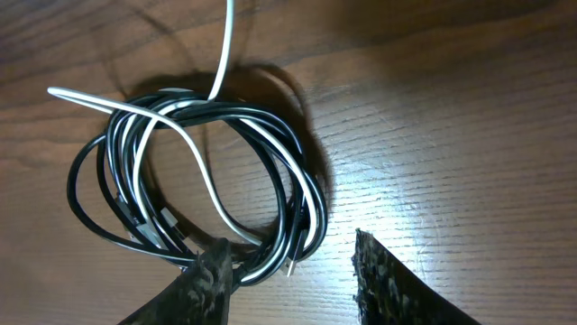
What depth would a depth sensor at the camera report for the spot at pixel <489, 68>?
A: 117 millimeters B: 62 millimeters
=> A
Which lies at the greater depth: the spot at pixel <343, 248> or the spot at pixel <259, 26>?
A: the spot at pixel <259, 26> B: the spot at pixel <343, 248>
=> B
Let me know the depth of the spot at pixel <524, 134>.
A: 122 millimeters B: 174 millimeters C: 250 millimeters
=> A
If I drew a straight line from the spot at pixel <438, 180> to the spot at pixel <524, 134>, how long would it be?
A: 14 millimeters B: 64 millimeters C: 38 millimeters D: 23 millimeters
=> C
Depth estimate for the spot at pixel <438, 180>, please.
A: 90 millimeters B: 139 millimeters
=> B
